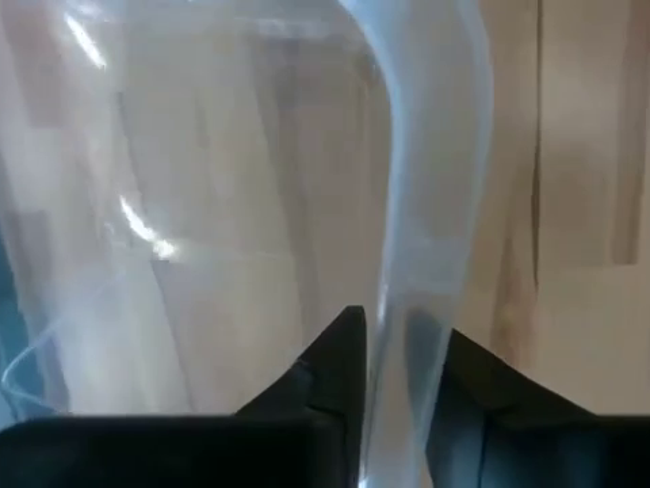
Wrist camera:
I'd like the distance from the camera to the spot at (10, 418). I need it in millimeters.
The camera is 348 millimeters from the spot at (10, 418).
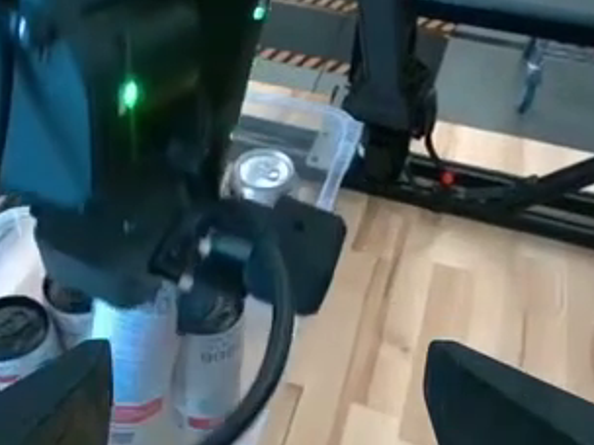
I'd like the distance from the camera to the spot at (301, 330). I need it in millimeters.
The camera is 613 millimeters from the spot at (301, 330).
